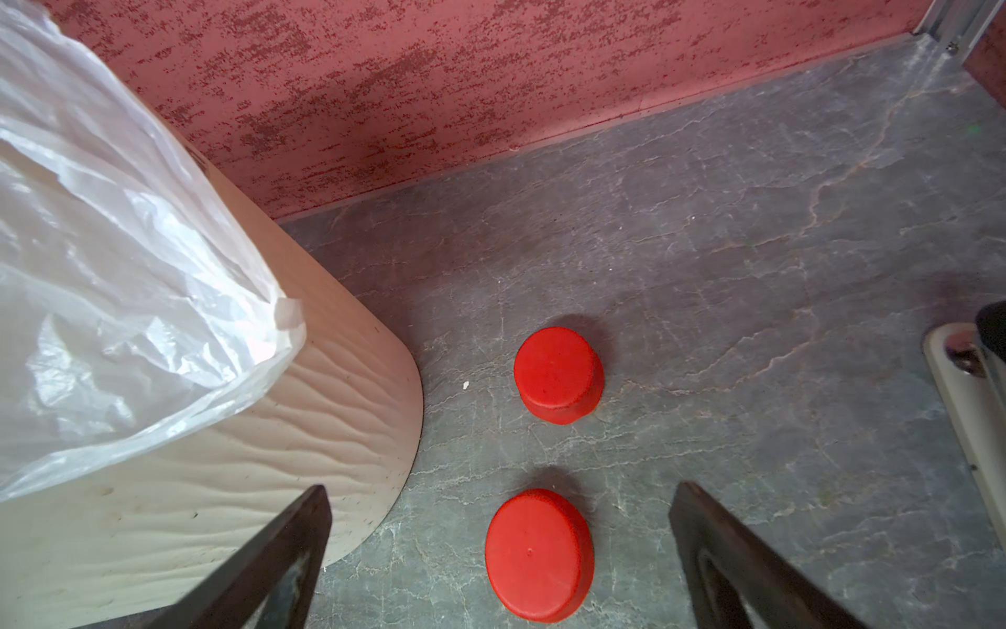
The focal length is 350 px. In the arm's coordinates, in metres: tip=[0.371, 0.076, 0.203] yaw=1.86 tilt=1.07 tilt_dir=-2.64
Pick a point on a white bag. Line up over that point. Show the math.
White bag: at (152, 326)
Going straight down, the gripper lands at: (598, 535)
Gap right in the picture ≈ -0.099 m
Gap up in the picture ≈ 0.045 m
Picture right, in the arm's axes = (cos(yaw), sin(yaw)) = (cos(1.86), sin(1.86)) = (-0.285, 0.958)
Picture up, in the arm's axes = (-sin(yaw), cos(yaw)) = (-0.958, -0.285)
Move = gap right × picture right + gap up × picture up = -0.099 × (-0.285, 0.958) + 0.045 × (-0.958, -0.285) = (-0.015, -0.108) m
Target = tip + move = (0.371, 0.076) + (-0.015, -0.108) = (0.356, -0.032) m
Length of the move = √((-0.015)² + (-0.108)²) = 0.109 m
Lined up before the move (within 0.02 m)? 0.109 ≥ 0.02, so no
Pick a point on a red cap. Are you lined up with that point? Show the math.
Red cap: at (557, 365)
Going straight down, the gripper lands at: (598, 535)
Gap right in the picture ≈ -0.012 m
Gap up in the picture ≈ 0.105 m
Picture right, in the arm's axes = (cos(yaw), sin(yaw)) = (cos(1.86), sin(1.86)) = (-0.285, 0.958)
Picture up, in the arm's axes = (-sin(yaw), cos(yaw)) = (-0.958, -0.285)
Move = gap right × picture right + gap up × picture up = -0.012 × (-0.285, 0.958) + 0.105 × (-0.958, -0.285) = (-0.097, -0.041) m
Target = tip + move = (0.371, 0.076) + (-0.097, -0.041) = (0.274, 0.035) m
Length of the move = √((-0.097)² + (-0.041)²) = 0.105 m
Lined up (within 0.02 m)? 0.105 ≥ 0.02, so no
